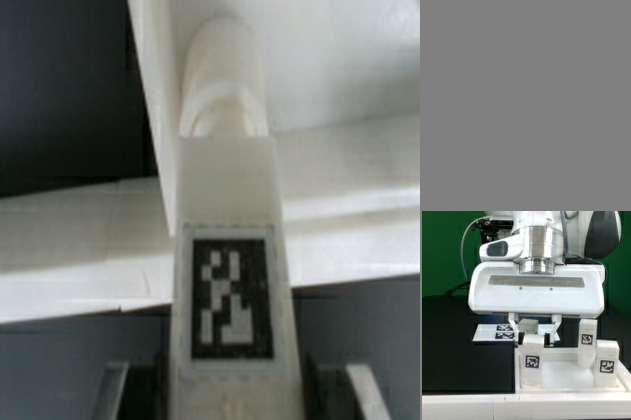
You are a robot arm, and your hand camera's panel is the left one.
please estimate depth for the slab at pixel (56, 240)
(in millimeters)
The depth is 166 millimeters.
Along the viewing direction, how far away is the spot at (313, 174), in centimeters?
The depth is 15.0 centimeters.
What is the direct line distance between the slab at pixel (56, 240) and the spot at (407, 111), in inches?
Straight line: 6.6 inches.
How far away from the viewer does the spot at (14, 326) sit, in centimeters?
Somewhere near 23.5 centimeters.
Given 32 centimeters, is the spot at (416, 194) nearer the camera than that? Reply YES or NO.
YES
